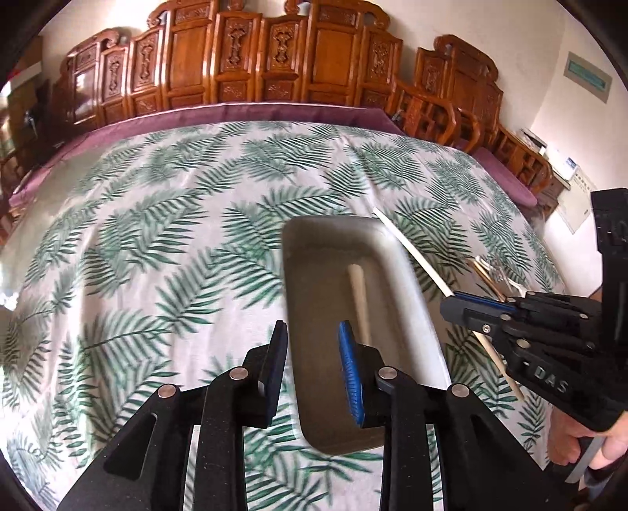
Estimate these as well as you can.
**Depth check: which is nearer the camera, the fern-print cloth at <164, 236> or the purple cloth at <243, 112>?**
the fern-print cloth

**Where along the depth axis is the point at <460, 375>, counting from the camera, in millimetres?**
210 millimetres

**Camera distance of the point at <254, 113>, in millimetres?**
807 millimetres

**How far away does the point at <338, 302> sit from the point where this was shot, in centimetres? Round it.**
24 centimetres

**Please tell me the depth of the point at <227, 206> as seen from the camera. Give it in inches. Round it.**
12 inches

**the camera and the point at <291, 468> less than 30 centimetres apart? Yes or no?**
yes

